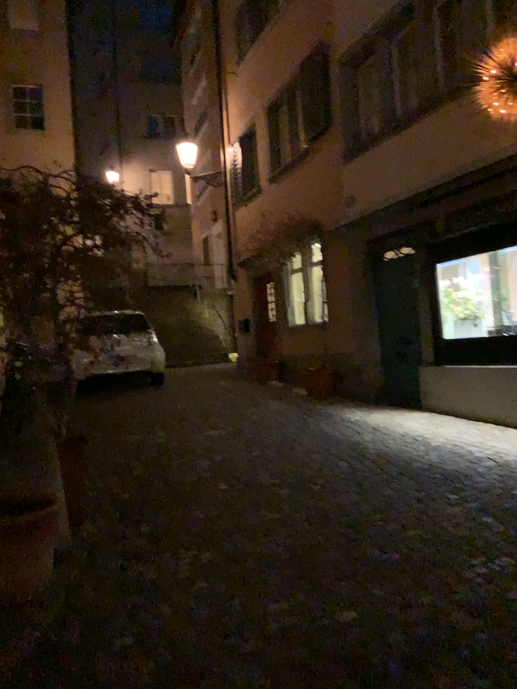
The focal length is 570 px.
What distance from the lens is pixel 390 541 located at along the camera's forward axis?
329cm

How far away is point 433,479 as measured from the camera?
431 cm

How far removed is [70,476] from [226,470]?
1.59 meters

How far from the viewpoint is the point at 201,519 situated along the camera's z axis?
3885 millimetres

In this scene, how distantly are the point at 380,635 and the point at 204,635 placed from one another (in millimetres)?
743

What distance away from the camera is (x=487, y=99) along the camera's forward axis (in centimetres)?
455

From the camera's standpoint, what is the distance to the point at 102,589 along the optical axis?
9.59ft

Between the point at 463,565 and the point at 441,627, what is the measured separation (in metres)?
0.58

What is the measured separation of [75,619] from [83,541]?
3.11ft

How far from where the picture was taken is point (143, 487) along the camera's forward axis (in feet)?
15.5

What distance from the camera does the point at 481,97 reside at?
4.60 m

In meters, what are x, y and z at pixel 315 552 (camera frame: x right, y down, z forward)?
(0.32, 1.20, 3.21)

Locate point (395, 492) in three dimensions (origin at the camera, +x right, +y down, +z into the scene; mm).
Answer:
(992, 1115, 4098)

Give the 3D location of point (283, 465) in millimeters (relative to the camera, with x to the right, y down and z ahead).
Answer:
(221, 1120, 4980)

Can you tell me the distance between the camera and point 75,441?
12.5 ft

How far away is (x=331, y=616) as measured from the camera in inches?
98.7
